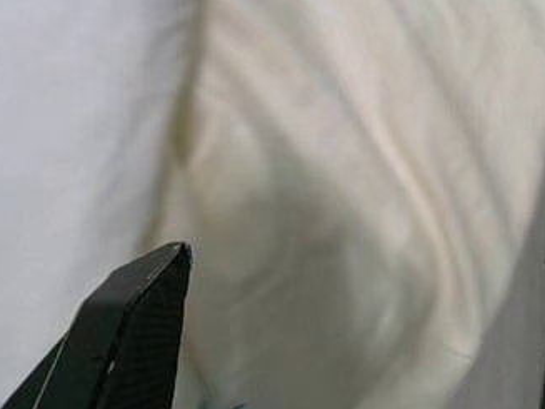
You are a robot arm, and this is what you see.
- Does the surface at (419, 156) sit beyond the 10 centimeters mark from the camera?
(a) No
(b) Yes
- (b)
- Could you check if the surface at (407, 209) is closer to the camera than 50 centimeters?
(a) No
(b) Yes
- (b)
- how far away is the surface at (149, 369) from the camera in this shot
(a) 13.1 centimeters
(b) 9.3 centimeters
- (b)
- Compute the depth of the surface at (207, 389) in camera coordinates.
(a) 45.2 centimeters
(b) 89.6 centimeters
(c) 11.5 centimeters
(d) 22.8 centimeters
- (d)
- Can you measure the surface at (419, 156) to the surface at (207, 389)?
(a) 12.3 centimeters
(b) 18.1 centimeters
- (a)
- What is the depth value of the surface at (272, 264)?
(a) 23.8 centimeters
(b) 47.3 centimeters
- (a)
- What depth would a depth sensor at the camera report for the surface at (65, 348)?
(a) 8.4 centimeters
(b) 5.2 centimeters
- (a)
